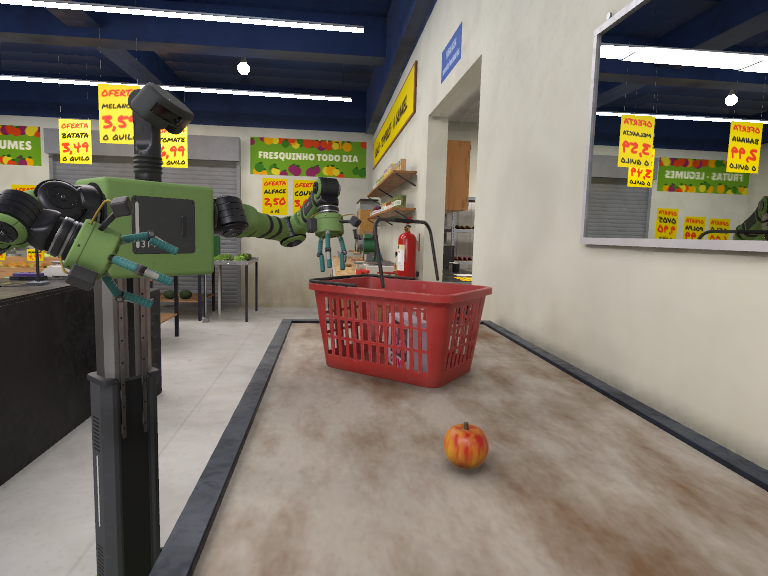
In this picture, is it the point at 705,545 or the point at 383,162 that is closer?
the point at 705,545

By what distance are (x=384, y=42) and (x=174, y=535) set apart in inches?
225.66

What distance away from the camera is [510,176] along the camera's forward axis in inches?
79.24

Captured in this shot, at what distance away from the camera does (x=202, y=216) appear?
1281 millimetres

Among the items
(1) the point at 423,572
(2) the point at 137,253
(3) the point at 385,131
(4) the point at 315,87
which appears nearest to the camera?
(1) the point at 423,572

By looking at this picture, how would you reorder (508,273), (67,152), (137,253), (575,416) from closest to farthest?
(575,416) → (137,253) → (508,273) → (67,152)

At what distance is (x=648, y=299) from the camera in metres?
1.138

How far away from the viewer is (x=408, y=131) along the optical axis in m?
4.622

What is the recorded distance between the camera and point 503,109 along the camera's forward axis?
2.105 metres

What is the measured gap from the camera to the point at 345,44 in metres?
5.440

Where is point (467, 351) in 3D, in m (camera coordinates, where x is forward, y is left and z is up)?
(1.381, -0.229, -0.174)

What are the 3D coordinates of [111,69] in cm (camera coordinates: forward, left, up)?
(753.0, 407.8, 327.0)

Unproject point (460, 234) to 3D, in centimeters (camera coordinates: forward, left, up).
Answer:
(733.2, -111.5, 78.0)

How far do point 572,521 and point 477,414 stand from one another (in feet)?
1.275

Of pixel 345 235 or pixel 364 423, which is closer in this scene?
pixel 364 423

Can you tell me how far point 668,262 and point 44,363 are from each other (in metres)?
3.106

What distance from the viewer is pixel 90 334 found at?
337.7 cm

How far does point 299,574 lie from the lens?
53.6 centimetres

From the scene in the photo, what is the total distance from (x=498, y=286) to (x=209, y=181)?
710.4 cm

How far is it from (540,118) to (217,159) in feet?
23.508

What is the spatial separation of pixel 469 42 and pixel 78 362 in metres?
3.036

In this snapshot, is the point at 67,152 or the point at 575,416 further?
the point at 67,152

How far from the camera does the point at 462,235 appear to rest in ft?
24.072
